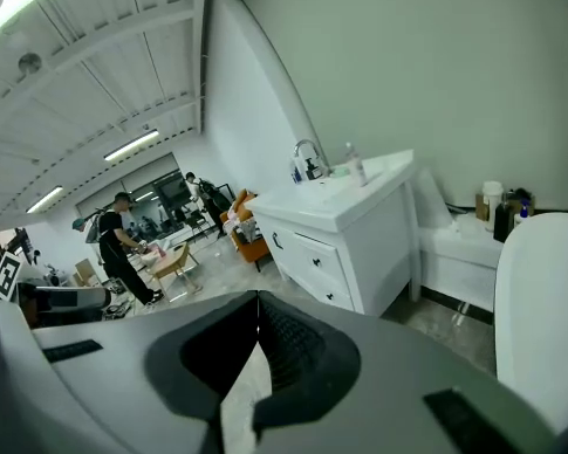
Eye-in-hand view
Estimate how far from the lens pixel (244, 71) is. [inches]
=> 46.6 inches from the camera.
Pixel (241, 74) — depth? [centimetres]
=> The depth is 123.0 centimetres.
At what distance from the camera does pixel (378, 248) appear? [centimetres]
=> About 61.6 centimetres from the camera.
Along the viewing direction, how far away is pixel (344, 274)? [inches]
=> Estimated at 24.2 inches.
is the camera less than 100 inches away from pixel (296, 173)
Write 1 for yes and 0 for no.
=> 1
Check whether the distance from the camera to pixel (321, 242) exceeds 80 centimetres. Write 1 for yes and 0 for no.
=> 0
